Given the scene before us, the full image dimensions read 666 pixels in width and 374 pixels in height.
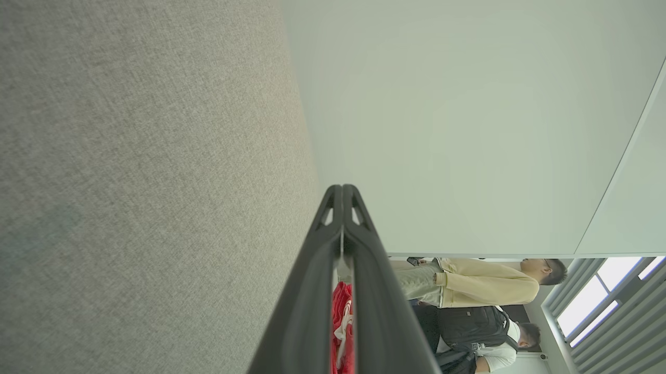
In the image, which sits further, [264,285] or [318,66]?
[318,66]

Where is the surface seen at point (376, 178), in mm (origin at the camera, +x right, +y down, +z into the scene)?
(144, -5, 823)

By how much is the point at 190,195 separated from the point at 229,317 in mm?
104

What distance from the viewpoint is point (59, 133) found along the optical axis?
0.10 meters

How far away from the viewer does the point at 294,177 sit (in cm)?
30.7

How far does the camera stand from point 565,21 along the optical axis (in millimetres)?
525

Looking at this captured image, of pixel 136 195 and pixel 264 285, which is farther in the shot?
pixel 264 285

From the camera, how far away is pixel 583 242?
816 mm

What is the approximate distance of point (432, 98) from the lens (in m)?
0.66

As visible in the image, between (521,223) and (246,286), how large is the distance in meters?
0.92

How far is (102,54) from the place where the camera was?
0.354 ft

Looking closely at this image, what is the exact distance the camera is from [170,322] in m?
0.15

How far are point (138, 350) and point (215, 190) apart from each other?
98 mm

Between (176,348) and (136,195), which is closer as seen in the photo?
(136,195)

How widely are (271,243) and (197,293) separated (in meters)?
0.09

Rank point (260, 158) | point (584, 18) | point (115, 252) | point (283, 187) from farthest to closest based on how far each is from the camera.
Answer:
point (584, 18), point (283, 187), point (260, 158), point (115, 252)

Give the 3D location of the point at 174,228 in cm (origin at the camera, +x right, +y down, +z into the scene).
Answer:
(-9.2, 2.8, 14.6)

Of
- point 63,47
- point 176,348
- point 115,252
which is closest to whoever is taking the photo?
point 63,47

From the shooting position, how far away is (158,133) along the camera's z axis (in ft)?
0.44

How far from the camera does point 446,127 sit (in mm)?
689

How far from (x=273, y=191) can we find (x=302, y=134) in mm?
117

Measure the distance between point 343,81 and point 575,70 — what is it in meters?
0.56

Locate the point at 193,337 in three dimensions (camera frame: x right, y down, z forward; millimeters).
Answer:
(-91, 104, 163)
